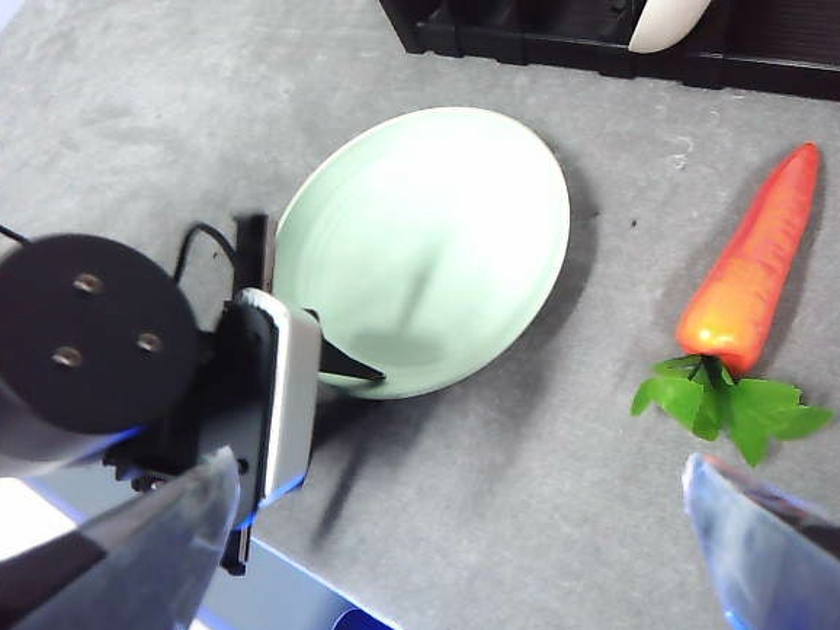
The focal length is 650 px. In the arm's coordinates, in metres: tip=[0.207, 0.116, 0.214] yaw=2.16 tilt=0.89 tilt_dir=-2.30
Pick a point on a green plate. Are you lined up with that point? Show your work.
Green plate: at (427, 247)
Spot straight below the gripper: (592, 598)
Error right in the picture ~ -0.086 m
Error up in the picture ~ 0.211 m
Picture right, in the arm's axes = (cos(yaw), sin(yaw)) = (cos(2.16), sin(2.16)) = (-0.556, 0.831)
Picture up, in the arm's axes = (-sin(yaw), cos(yaw)) = (-0.831, -0.556)
Move = error right * picture right + error up * picture up = -0.086 * (-0.556, 0.831) + 0.211 * (-0.831, -0.556) = (-0.128, -0.189) m
Goal = tip + move = (0.207, 0.116) + (-0.128, -0.189) = (0.079, -0.073) m
Distance to move = sqrt((-0.128)**2 + (-0.189)**2) = 0.228 m
Lined up (within 0.02 m)? 0.228 >= 0.02, so no
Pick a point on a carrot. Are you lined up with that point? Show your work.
Carrot: at (746, 277)
Spot straight below the gripper: (592, 598)
Error right in the picture ~ 0.088 m
Error up in the picture ~ 0.136 m
Picture right, in the arm's axes = (cos(yaw), sin(yaw)) = (cos(2.16), sin(2.16)) = (-0.556, 0.831)
Picture up, in the arm's axes = (-sin(yaw), cos(yaw)) = (-0.831, -0.556)
Move = error right * picture right + error up * picture up = 0.088 * (-0.556, 0.831) + 0.136 * (-0.831, -0.556) = (-0.162, -0.002) m
Goal = tip + move = (0.207, 0.116) + (-0.162, -0.002) = (0.045, 0.114) m
Distance to move = sqrt((-0.162)**2 + (-0.002)**2) = 0.162 m
Lined up (within 0.02 m)? 0.162 >= 0.02, so no
